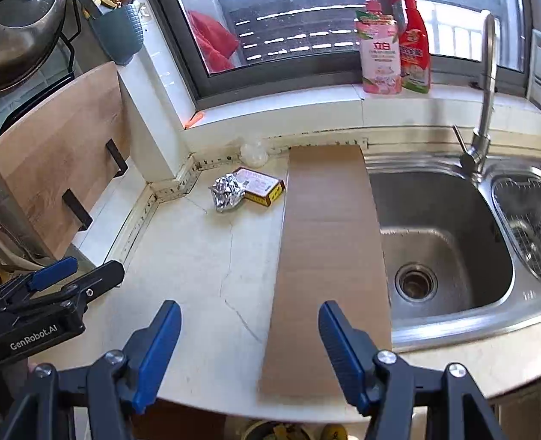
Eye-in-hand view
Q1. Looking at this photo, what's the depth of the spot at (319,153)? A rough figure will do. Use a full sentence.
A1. The camera is separated from the spot at (319,153) by 58 cm.

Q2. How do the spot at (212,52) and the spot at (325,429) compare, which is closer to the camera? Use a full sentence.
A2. Of the two, the spot at (212,52) and the spot at (325,429), the one nearest the camera is the spot at (212,52).

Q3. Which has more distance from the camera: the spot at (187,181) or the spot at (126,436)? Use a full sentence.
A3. Of the spot at (126,436) and the spot at (187,181), the more distant from the viewpoint is the spot at (187,181).

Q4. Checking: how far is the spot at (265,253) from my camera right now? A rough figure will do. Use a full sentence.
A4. The spot at (265,253) appears at a camera distance of 43 cm.

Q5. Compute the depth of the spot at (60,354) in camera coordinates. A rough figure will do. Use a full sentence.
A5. The estimated depth of the spot at (60,354) from the camera is 36 cm.

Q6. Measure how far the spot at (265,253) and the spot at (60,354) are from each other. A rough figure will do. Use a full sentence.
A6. In the real scene, the spot at (265,253) and the spot at (60,354) are separated by 48 cm, point to point.

